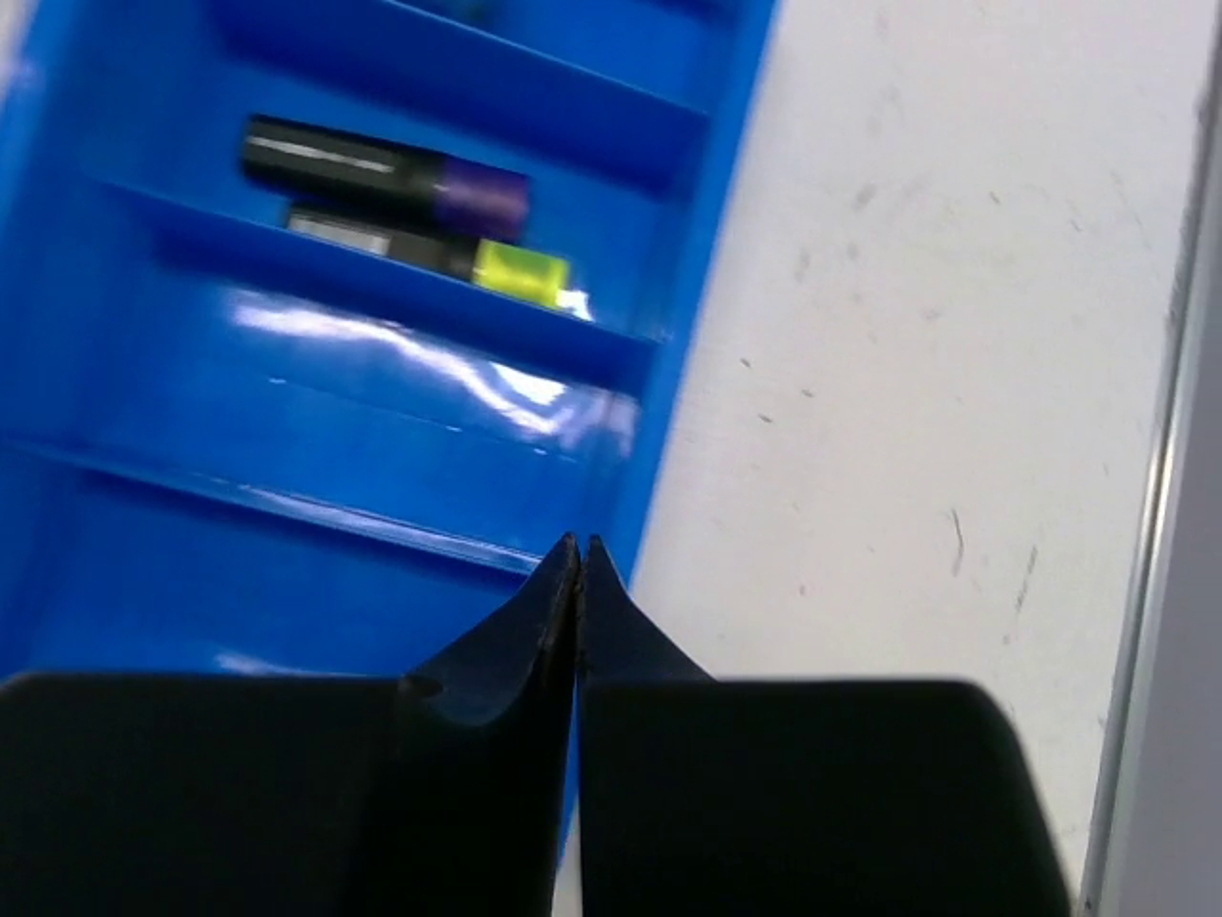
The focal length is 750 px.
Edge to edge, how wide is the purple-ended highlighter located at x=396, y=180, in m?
0.026 m
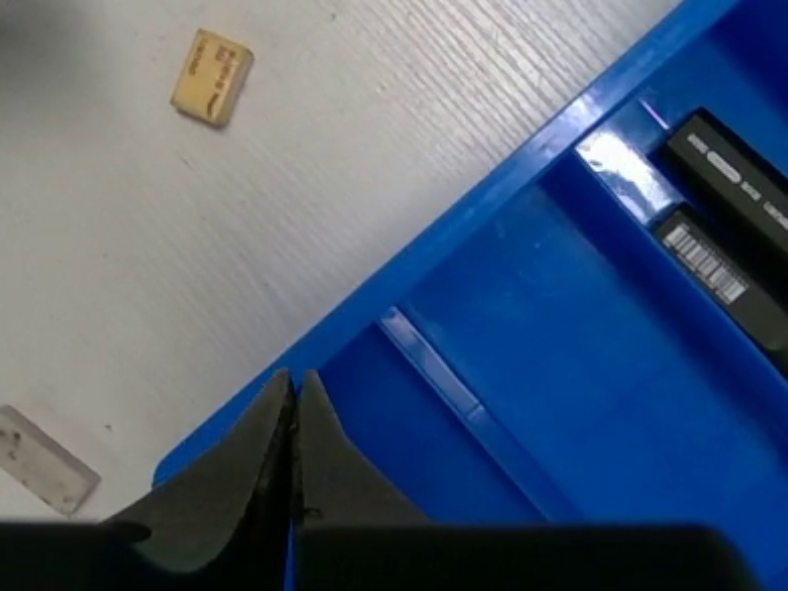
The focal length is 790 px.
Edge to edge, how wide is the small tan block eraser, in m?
0.023 m
